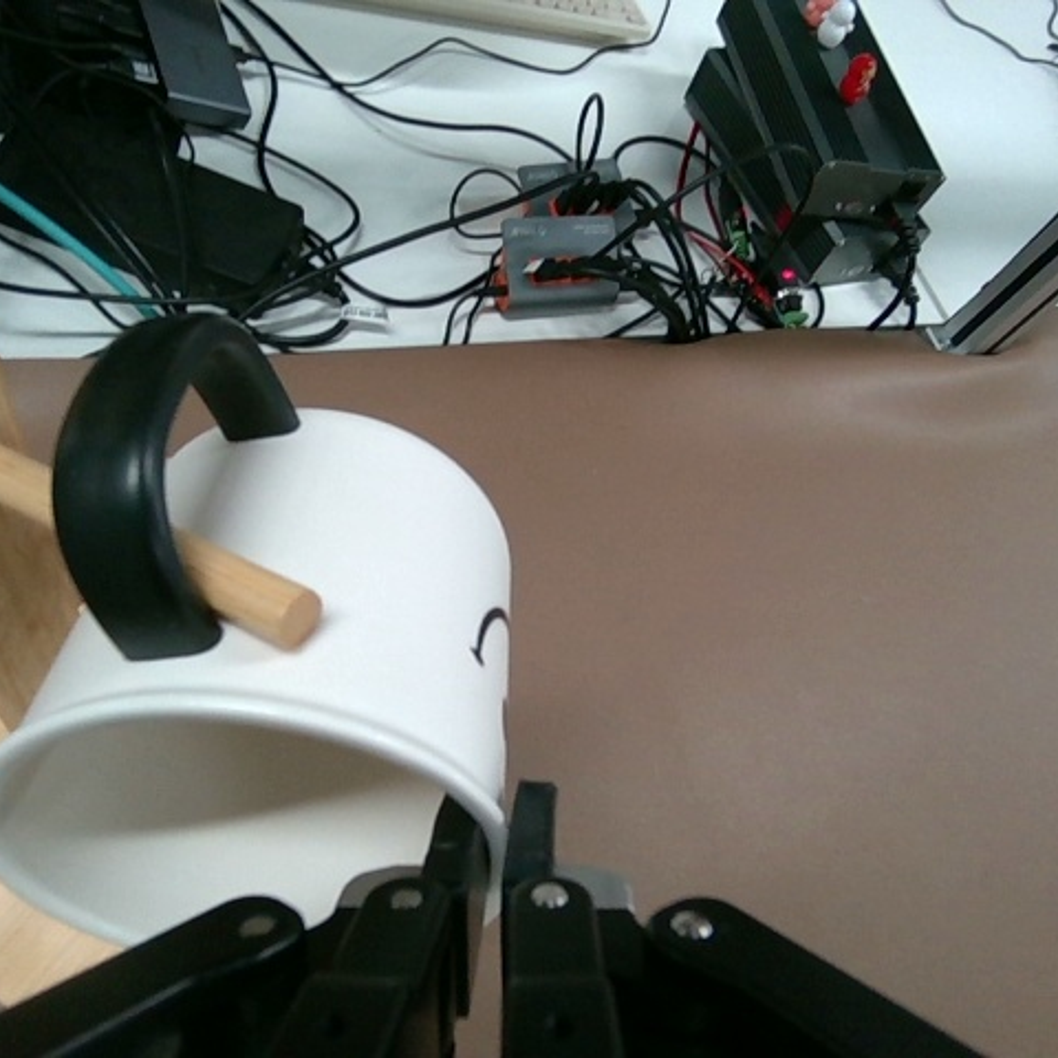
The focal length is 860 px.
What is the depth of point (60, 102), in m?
0.56
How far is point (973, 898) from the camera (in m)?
0.52
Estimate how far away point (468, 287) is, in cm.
64.4
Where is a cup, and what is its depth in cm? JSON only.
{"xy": [195, 765], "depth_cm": 18.4}
